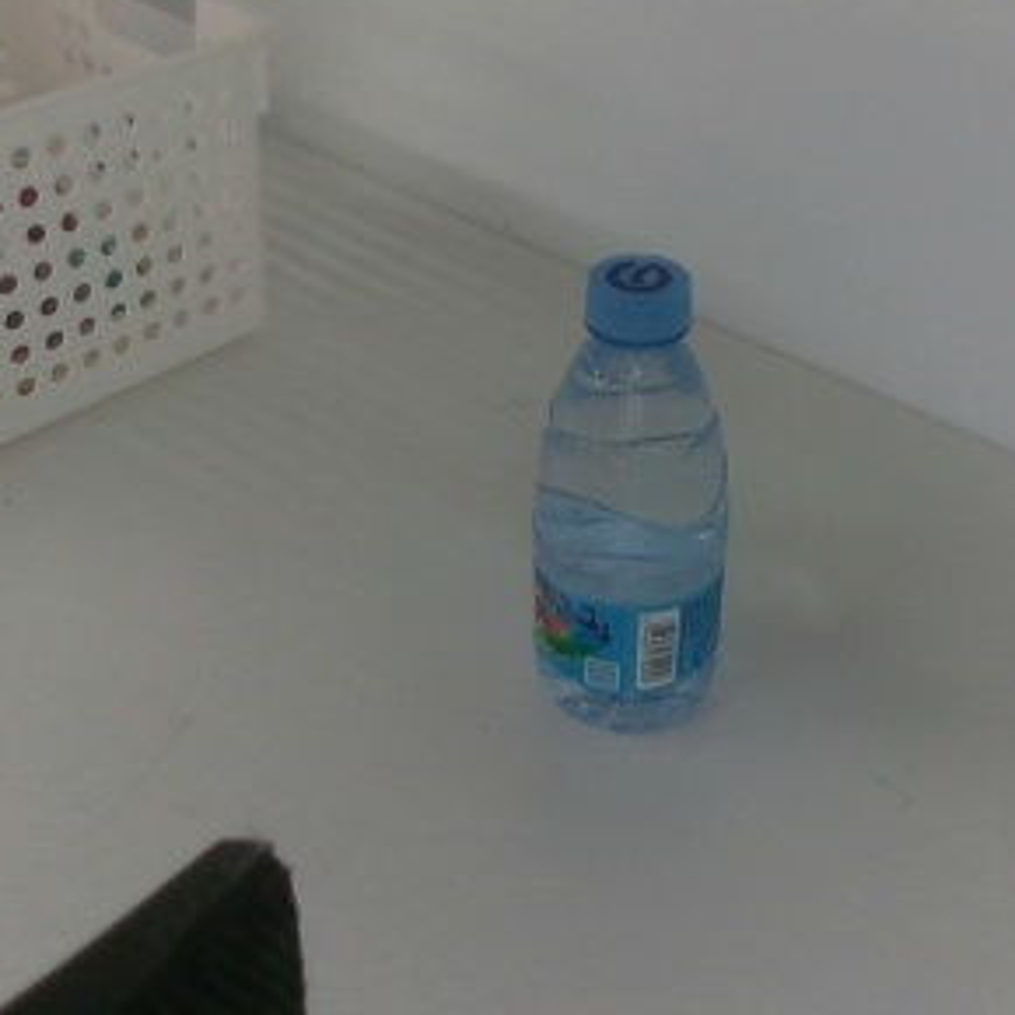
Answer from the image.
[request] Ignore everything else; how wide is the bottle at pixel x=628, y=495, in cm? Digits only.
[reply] 6.0
